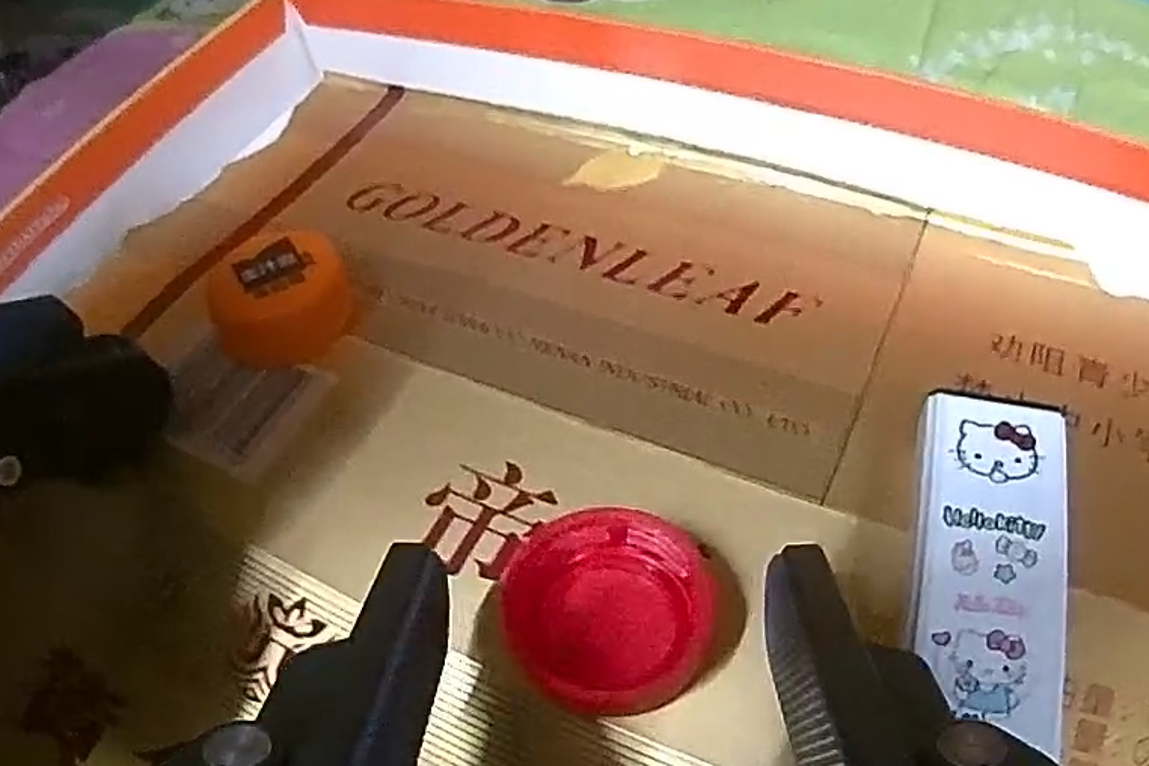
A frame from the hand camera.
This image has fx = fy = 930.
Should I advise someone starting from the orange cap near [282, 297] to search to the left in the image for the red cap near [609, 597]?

no

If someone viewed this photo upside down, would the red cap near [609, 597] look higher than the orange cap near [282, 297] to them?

yes

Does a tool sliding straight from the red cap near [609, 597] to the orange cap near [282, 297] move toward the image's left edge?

yes

